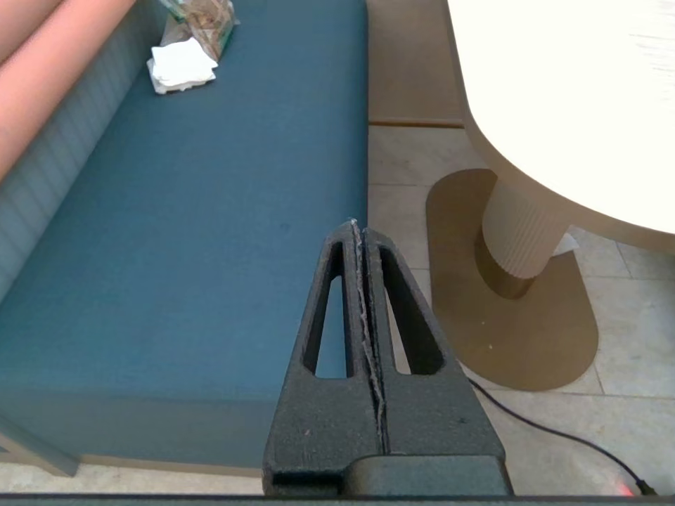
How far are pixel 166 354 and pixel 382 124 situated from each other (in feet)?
3.956

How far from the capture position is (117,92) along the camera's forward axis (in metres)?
0.930

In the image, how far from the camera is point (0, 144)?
0.555 m

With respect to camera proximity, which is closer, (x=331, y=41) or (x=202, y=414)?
(x=202, y=414)

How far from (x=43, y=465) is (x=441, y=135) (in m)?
1.357

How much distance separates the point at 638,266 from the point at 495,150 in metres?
1.032

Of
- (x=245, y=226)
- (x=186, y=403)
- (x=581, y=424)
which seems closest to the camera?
(x=186, y=403)

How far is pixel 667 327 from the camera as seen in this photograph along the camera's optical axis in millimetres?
1099

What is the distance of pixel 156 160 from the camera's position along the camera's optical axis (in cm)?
82.7

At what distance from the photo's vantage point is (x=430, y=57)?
141.7 centimetres

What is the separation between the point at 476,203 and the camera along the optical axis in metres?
1.331

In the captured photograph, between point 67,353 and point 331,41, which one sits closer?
point 67,353

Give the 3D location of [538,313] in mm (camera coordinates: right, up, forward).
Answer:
(470, -142, 1111)

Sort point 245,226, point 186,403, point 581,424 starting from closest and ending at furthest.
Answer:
point 186,403 < point 245,226 < point 581,424

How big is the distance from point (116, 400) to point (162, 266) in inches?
7.76

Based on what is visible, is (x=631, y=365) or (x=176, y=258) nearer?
(x=176, y=258)

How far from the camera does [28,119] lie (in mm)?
595

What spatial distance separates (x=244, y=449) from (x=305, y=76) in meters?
0.754

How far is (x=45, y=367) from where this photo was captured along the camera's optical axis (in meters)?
0.575

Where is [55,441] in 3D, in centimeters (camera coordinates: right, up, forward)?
(-47.8, -32.1, 75.6)

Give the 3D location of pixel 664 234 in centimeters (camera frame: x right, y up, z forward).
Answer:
(23.5, 1.3, 34.5)

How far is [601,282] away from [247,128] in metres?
0.924

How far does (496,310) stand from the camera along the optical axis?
111.3 centimetres
